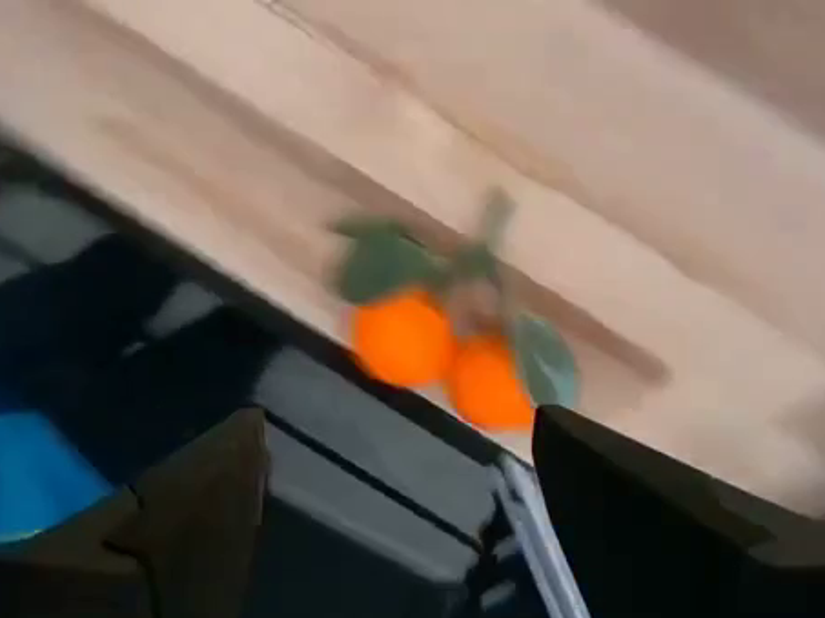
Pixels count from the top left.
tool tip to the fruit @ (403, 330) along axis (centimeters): 13.2
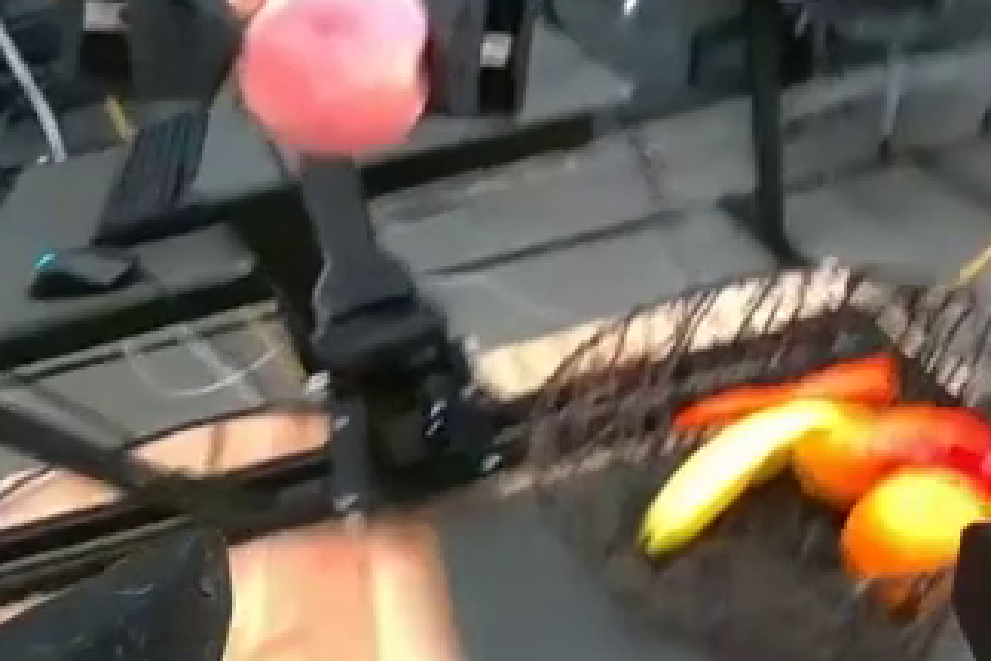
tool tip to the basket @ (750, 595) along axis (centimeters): 32.9
